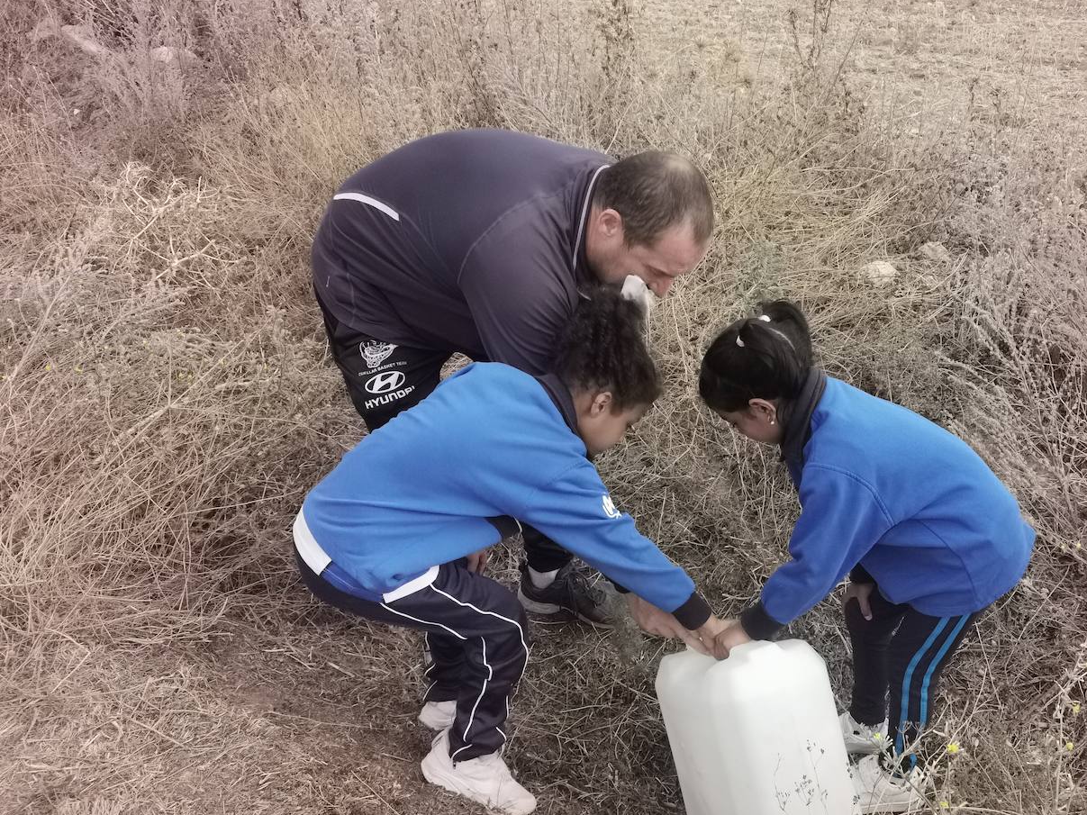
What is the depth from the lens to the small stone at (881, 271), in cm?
352.9
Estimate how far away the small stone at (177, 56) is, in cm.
500.0
